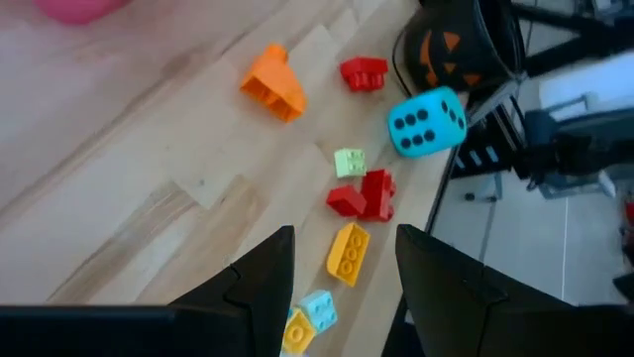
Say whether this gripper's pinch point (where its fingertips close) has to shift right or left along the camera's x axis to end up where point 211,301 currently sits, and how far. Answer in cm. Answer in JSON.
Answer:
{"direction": "left", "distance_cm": 3.0}

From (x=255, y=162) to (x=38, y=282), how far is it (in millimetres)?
183

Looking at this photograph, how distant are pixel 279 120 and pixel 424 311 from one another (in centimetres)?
28.8

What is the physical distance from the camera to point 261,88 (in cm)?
32.0

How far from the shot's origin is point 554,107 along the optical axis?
2297mm

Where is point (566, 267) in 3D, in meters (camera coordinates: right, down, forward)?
(2.814, 0.978, 3.624)

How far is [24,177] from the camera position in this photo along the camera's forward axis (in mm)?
206

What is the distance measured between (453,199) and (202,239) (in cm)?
226.3

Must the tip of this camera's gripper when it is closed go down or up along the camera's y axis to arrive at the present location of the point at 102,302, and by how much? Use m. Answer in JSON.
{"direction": "down", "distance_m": 0.066}

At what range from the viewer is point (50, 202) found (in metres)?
0.212

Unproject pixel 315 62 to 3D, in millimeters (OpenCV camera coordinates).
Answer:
(-5, -147, 397)

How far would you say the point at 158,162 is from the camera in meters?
0.260

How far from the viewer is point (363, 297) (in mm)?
383

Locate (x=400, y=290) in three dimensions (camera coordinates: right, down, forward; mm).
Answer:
(109, 146, 430)

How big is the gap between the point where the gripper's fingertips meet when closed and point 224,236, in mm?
203

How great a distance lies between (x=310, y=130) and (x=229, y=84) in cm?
10.4

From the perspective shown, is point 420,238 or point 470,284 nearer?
point 470,284

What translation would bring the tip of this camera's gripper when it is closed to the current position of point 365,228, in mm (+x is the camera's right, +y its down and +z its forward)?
(47, 40, 295)

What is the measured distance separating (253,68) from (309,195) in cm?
14.4

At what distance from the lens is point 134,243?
0.240 meters

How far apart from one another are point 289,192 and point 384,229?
0.157m

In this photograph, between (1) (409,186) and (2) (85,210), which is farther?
(1) (409,186)

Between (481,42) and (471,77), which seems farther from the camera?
(471,77)

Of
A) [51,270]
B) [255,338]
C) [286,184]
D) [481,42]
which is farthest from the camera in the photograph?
[481,42]

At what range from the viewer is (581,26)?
0.528 m

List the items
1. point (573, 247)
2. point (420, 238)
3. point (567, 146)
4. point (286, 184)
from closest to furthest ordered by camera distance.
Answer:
point (420, 238)
point (286, 184)
point (567, 146)
point (573, 247)

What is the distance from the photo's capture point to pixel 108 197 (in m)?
0.233
